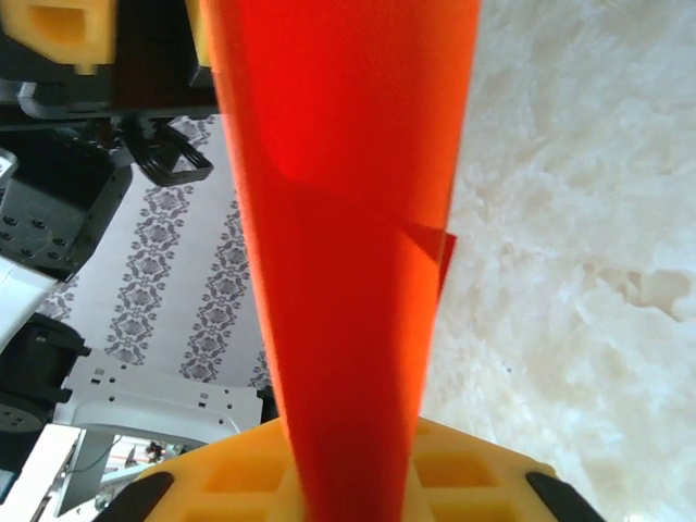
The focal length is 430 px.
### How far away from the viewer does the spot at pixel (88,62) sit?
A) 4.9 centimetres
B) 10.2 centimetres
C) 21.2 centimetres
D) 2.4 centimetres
B) 10.2 centimetres

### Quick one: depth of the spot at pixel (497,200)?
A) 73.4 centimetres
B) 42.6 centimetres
B) 42.6 centimetres

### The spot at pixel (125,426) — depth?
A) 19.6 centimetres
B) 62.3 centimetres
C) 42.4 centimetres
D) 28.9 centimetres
C) 42.4 centimetres

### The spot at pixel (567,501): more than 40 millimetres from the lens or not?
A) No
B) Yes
B) Yes

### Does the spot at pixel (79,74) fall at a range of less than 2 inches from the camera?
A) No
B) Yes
A) No

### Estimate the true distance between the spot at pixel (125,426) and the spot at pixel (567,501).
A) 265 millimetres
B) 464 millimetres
B) 464 millimetres

